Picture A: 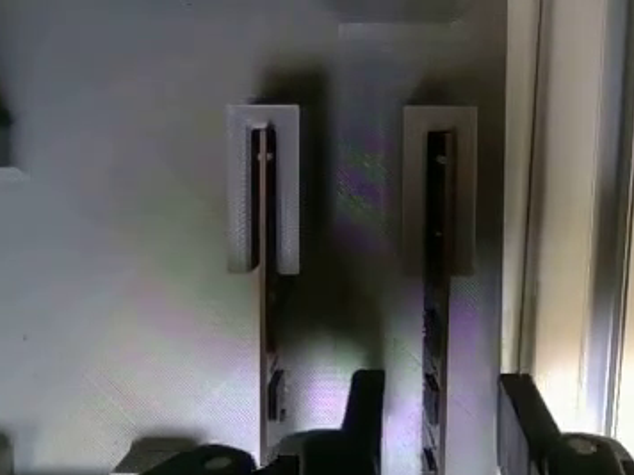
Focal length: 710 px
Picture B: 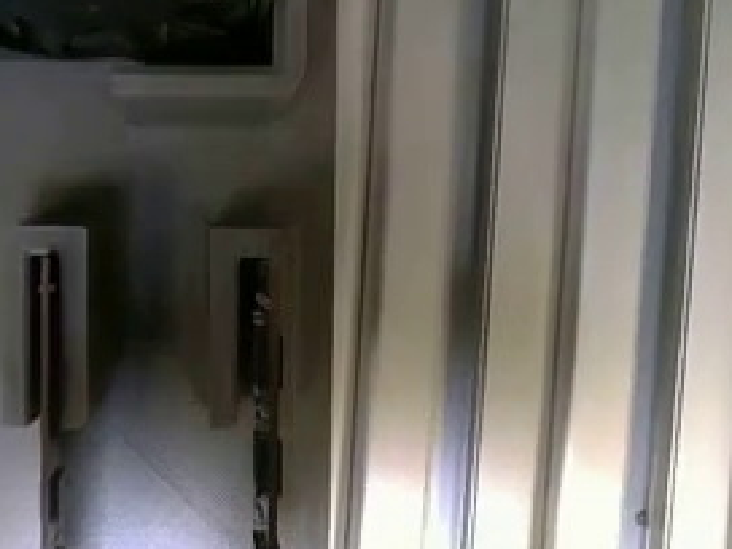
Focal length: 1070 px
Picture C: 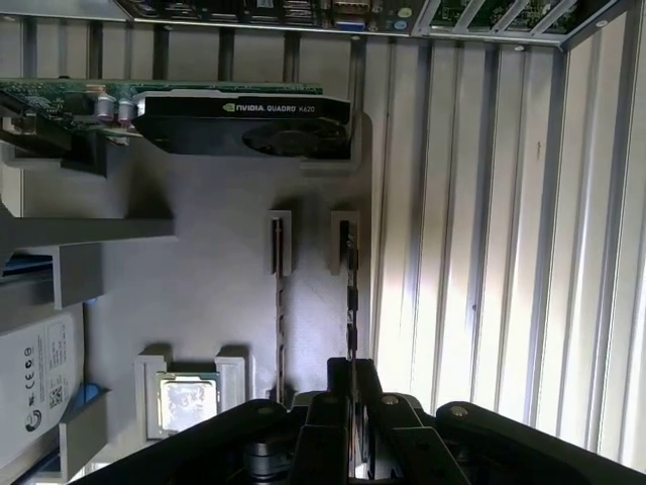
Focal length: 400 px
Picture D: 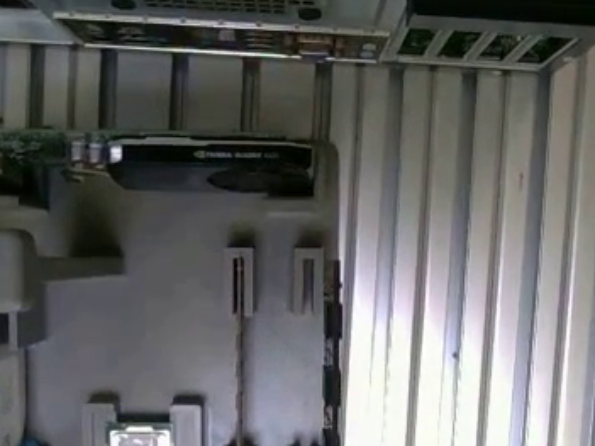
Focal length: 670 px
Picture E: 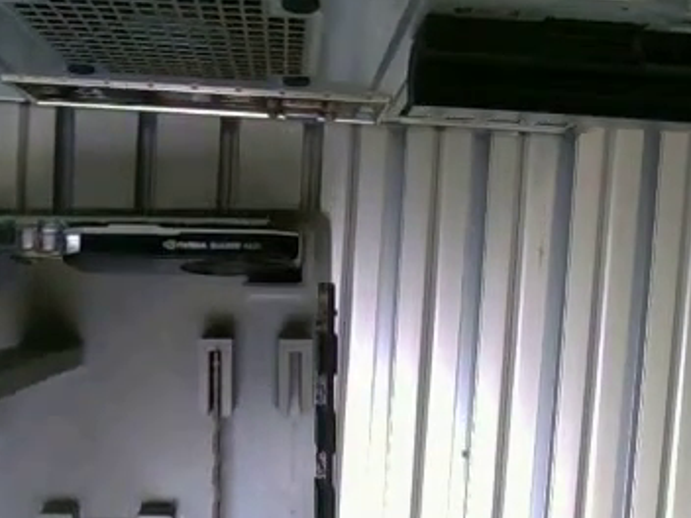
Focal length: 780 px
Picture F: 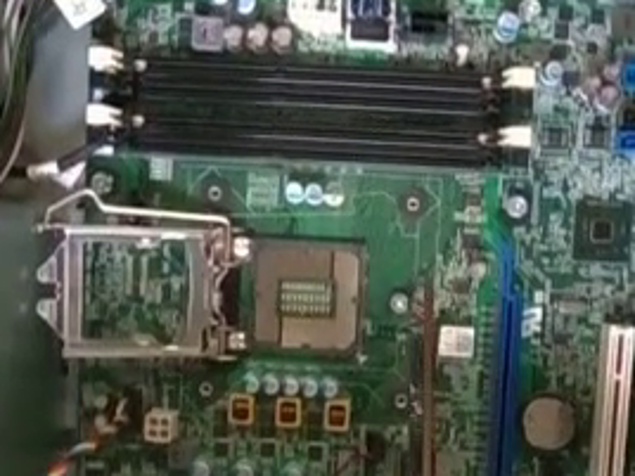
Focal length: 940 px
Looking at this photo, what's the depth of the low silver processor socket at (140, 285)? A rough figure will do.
~36 cm
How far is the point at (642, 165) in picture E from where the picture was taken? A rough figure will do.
~38 cm
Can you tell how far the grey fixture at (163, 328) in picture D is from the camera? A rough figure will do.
~36 cm
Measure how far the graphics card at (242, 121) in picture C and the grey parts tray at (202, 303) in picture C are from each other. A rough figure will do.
~12 cm
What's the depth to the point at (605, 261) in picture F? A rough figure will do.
~35 cm
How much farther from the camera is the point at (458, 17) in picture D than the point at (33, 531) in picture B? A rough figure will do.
4 cm
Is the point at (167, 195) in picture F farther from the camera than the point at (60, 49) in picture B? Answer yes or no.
yes
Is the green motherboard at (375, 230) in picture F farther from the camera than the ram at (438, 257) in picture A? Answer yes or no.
yes
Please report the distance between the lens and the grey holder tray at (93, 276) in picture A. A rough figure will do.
~18 cm
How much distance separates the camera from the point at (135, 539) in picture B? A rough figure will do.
~20 cm
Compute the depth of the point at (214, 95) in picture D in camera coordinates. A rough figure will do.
~37 cm
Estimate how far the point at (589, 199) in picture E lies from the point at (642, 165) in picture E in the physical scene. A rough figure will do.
~3 cm
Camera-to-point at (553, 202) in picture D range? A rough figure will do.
~37 cm
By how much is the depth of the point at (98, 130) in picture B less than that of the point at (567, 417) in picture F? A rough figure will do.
15 cm
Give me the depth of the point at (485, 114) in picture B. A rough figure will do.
~21 cm
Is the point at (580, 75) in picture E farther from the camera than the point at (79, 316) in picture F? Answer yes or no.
no
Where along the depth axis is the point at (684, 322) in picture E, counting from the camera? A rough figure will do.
~38 cm
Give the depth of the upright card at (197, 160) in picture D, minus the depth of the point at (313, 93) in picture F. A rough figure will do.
-6 cm
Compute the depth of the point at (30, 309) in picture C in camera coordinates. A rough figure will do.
~20 cm
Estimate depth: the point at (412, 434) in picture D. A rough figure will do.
~37 cm
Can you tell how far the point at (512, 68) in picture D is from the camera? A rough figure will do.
~36 cm
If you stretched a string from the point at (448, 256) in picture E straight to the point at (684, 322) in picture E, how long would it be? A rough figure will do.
~12 cm
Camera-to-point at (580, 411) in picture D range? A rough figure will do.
~37 cm
